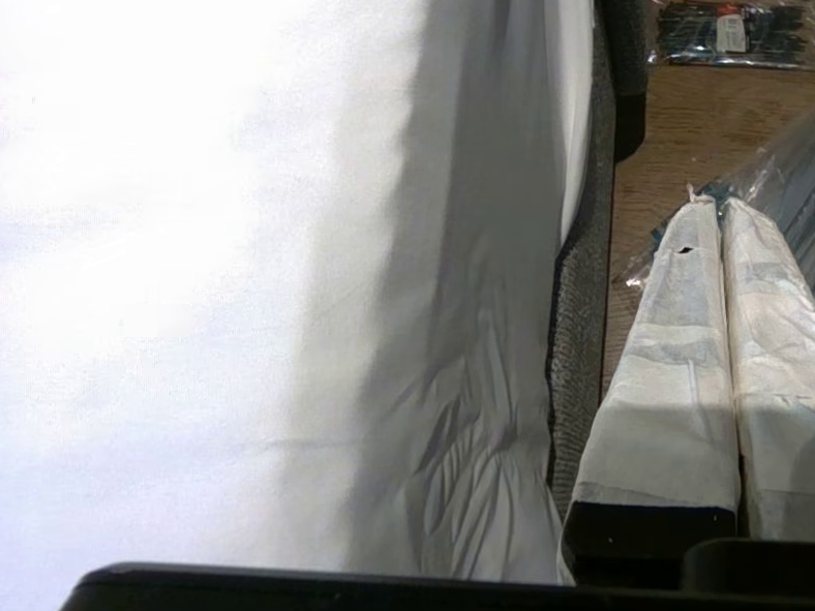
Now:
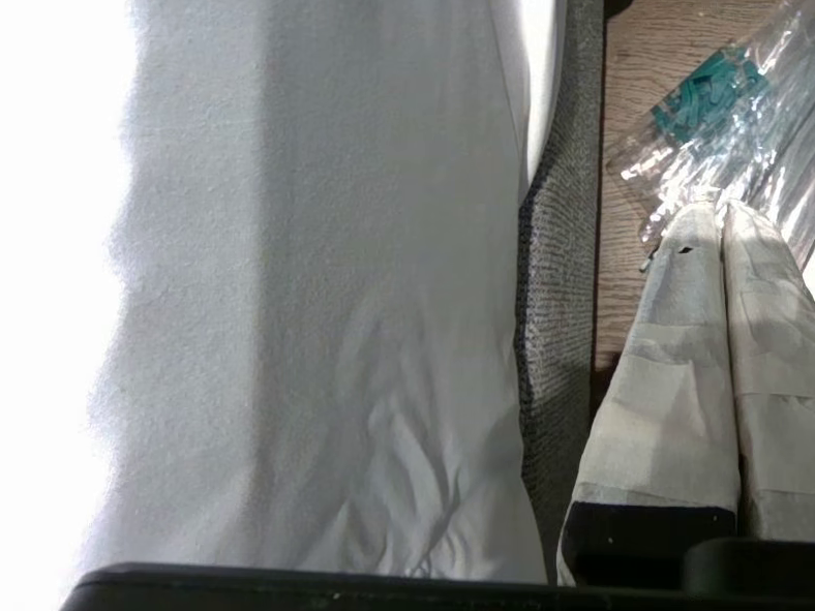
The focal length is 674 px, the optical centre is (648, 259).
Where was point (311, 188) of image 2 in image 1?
[465, 156]
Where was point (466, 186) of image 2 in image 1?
[530, 211]
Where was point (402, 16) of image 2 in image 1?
[509, 84]
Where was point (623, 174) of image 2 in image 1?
[626, 285]
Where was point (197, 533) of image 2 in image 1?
[408, 306]
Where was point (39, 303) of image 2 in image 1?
[364, 160]
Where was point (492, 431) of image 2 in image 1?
[534, 402]
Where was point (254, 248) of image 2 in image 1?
[443, 171]
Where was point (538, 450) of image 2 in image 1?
[557, 468]
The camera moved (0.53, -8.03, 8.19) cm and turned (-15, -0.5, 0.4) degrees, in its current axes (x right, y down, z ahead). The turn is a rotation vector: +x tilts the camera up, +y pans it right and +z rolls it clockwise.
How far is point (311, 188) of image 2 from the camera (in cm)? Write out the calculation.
Match in image 1: (465, 156)
Lens distortion: small
With the camera's turn undone = (465, 156) rotated by (15, 0.5, -0.4) degrees = (456, -35)
Disparity in y = -35 - 188 = -223 px
Pixels from centre = -35 - 259 = -294 px
Depth = (focal length · move down - pixels from centre · move ahead) / disparity = (674 · (-8.03) - (-294) · 8.19) / (-223) = (-5412.22 - (-2407.86)) / (-223) = -3004.36 / (-223) = 13.5 cm
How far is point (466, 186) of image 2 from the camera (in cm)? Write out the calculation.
Match in image 1: (530, 211)
Lens distortion: small
With the camera's turn undone = (530, 211) rotated by (15, 0.5, -0.4) degrees = (529, 27)
Disparity in y = 27 - 186 = -159 px
Pixels from centre = 27 - 259 = -232 px
Depth = (focal length · move down - pixels from centre · move ahead) / disparity = (674 · (-8.03) - (-232) · 8.19) / (-159) = (-5412.22 - (-1900.08)) / (-159) = -3512.14 / (-159) = 22.1 cm
